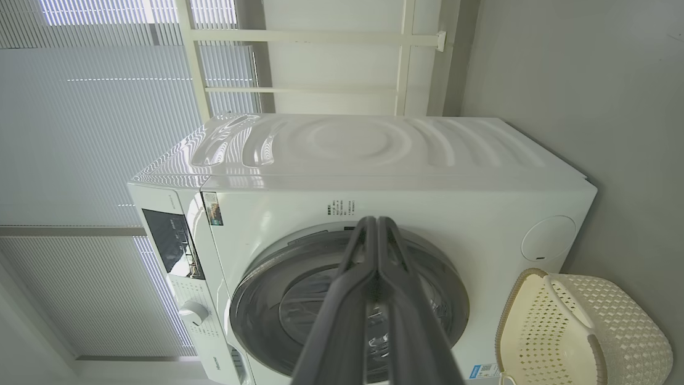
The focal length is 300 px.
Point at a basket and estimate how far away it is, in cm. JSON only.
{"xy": [555, 360], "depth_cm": 58.0}
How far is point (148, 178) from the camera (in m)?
0.486
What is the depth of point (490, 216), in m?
0.503
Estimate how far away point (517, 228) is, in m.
0.520
